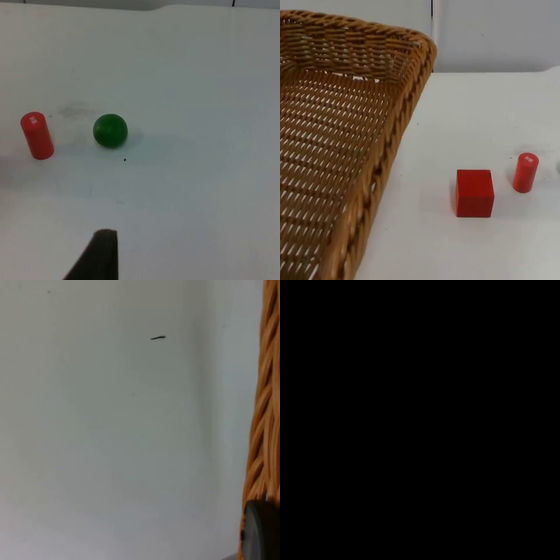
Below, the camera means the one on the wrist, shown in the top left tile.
How far away from the viewer does the red cylinder near column 37, row 135 sit?
a: 145 mm b: 466 mm c: 260 mm
b
the red cylinder near column 37, row 135 how wide
a: 18 mm b: 46 mm c: 29 mm d: 73 mm
c
